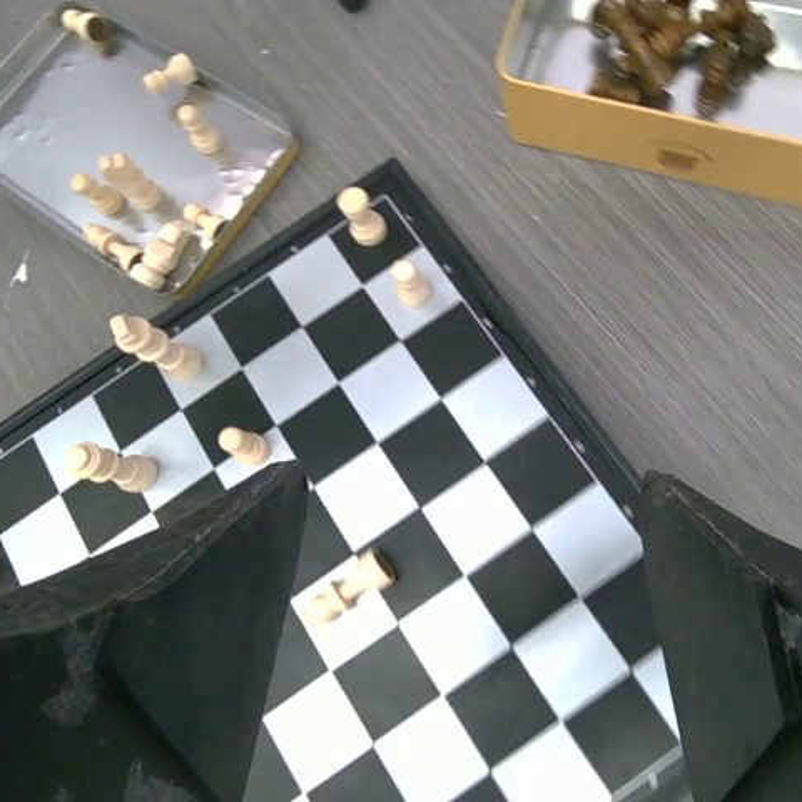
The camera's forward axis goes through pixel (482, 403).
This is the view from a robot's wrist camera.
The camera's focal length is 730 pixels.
1. Where in 3D space is the dozen pale beige wooden chessmen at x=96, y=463, relative to the camera? Use the camera axes x right, y down, z forward and give the answer in centimeters.
(-16.3, 2.5, 30.3)
2. Along the camera's axes (x right, y down, z forward), how many centimeters is the toppled pawn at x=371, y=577 from the gripper's fingertips in x, in y, and in z? Make each value positive if it lies on that axis's positive side of the fingertips.
(-4.4, 5.7, 15.7)
